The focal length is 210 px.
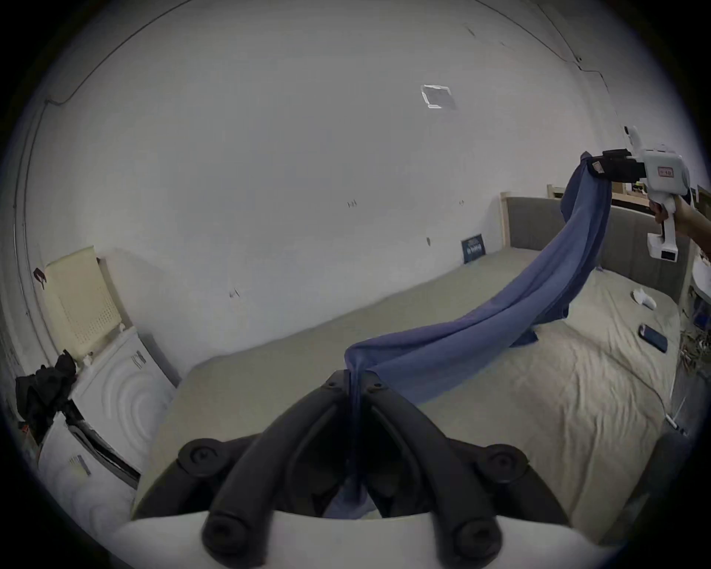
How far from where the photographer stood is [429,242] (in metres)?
1.030

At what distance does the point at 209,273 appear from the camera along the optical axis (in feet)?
2.633

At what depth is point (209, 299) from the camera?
2.735 feet

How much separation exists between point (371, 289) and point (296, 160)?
0.686 meters

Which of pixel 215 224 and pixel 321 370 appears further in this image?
pixel 215 224

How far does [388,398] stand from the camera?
0.273ft

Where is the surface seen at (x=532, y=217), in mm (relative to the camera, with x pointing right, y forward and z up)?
(966, 847, 371)

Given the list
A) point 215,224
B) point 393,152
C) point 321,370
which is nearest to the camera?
point 321,370

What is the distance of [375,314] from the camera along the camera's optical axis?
2.907ft

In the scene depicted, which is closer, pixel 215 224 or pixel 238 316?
pixel 215 224

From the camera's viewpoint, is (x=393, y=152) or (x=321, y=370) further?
(x=393, y=152)

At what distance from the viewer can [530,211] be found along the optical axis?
2.774 feet

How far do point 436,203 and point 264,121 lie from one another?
90.9 centimetres

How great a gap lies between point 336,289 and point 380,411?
2.972 feet

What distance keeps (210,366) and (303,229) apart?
2.634ft

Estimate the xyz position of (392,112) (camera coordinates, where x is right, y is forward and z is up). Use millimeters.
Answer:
(176, 786, 839)

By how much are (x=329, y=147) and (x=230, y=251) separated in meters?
0.621

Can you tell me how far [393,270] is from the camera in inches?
40.18

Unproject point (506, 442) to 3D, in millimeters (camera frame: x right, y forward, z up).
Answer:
(294, 264, -308)

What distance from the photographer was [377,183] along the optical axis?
88.0 cm

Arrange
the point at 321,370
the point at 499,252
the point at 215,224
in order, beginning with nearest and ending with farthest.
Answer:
the point at 321,370
the point at 215,224
the point at 499,252

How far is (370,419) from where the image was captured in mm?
81

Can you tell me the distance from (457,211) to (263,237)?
995 millimetres
